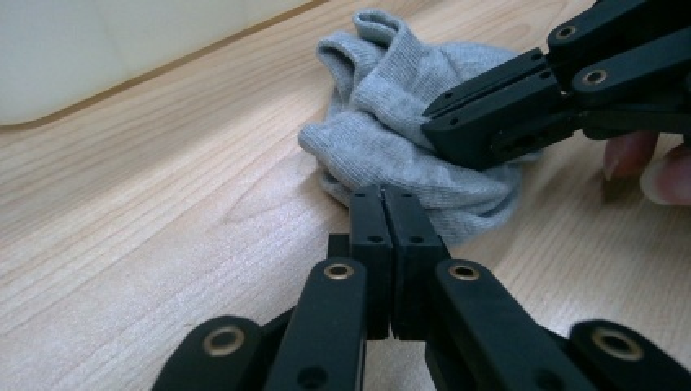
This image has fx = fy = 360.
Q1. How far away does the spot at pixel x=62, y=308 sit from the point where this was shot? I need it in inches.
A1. Around 3.8 inches.

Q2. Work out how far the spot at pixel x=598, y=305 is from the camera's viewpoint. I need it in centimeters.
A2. Somewhere near 11.3 centimeters.

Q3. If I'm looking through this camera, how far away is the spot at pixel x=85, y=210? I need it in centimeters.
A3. Looks like 11.3 centimeters.

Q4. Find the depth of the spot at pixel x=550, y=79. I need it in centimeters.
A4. Maybe 9.5 centimeters.

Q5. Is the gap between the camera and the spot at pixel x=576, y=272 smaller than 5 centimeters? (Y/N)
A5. N

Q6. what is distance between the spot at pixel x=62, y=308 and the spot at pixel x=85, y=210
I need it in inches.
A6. The distance is about 1.2 inches.

